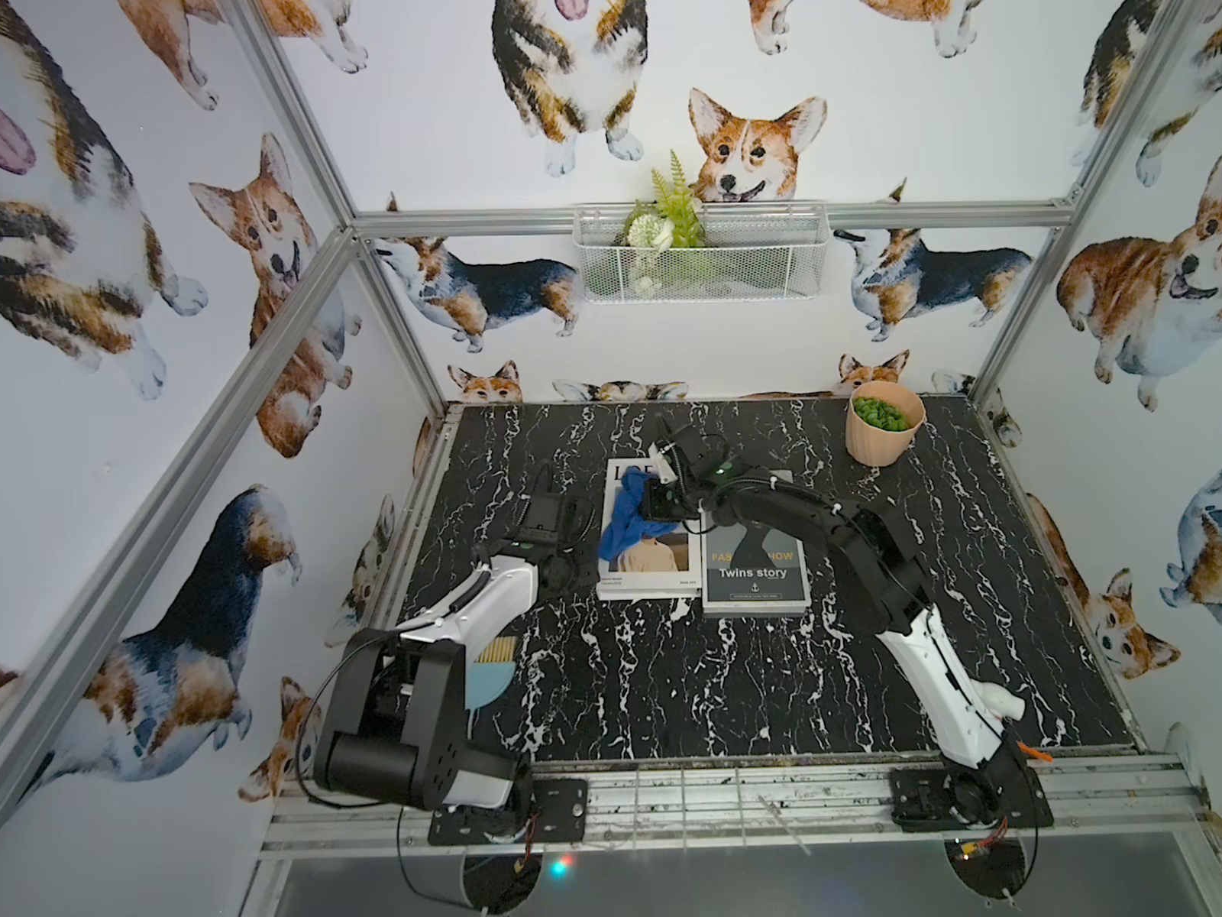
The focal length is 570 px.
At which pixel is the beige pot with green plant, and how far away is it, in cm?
(884, 419), 105.3 cm
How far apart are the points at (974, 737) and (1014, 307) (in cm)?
81.7
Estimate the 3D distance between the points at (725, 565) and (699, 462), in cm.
21.7
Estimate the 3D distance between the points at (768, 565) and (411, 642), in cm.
59.2
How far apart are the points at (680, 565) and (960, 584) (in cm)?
47.2
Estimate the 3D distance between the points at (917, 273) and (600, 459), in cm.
70.1
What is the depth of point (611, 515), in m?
1.00
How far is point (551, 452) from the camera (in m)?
1.16
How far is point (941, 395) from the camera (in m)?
1.27
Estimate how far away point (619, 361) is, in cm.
121.7
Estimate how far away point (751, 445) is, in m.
1.17
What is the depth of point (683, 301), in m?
0.93
